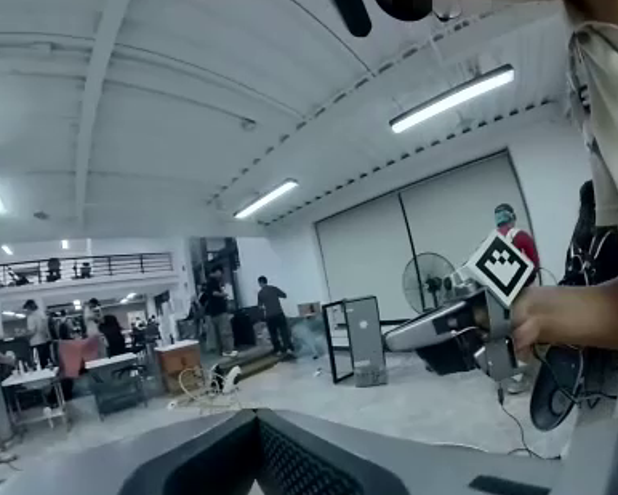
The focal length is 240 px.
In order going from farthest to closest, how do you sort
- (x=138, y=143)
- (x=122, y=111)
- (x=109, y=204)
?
1. (x=109, y=204)
2. (x=138, y=143)
3. (x=122, y=111)

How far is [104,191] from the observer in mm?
2196

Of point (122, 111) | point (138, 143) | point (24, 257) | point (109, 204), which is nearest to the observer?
point (122, 111)

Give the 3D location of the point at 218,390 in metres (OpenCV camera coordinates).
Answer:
(-1.186, 1.968, 2.773)

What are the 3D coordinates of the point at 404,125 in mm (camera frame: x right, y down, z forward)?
(876, -1092, 2127)

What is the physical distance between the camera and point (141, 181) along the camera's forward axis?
237.3cm

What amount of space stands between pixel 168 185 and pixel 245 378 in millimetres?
3063

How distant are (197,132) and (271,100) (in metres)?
0.724

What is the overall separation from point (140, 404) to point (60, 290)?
14.307 ft

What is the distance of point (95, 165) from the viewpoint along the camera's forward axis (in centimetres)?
178.3

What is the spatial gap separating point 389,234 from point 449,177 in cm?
123.8

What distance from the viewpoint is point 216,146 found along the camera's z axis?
2328 mm

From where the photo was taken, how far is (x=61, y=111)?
1098 millimetres

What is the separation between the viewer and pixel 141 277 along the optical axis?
15.057 feet

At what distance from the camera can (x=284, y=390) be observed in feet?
9.051

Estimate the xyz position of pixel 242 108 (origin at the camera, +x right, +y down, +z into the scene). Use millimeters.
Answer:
(-515, -1223, 1933)

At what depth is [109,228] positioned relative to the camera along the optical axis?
2.755 meters

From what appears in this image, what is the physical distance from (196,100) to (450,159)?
3285mm

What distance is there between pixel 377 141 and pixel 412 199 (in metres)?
1.184

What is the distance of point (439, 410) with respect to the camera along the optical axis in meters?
1.805

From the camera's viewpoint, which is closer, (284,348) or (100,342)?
(100,342)

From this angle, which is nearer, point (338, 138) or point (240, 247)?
point (338, 138)
